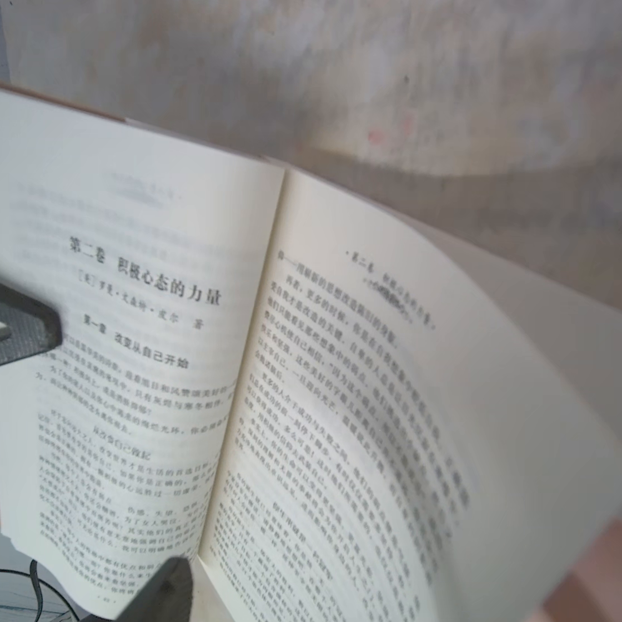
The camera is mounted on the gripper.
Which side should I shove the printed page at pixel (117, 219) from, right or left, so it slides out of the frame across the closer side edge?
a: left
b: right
b

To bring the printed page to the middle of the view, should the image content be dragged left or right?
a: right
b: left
a

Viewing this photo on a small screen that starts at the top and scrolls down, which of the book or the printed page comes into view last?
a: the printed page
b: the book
b

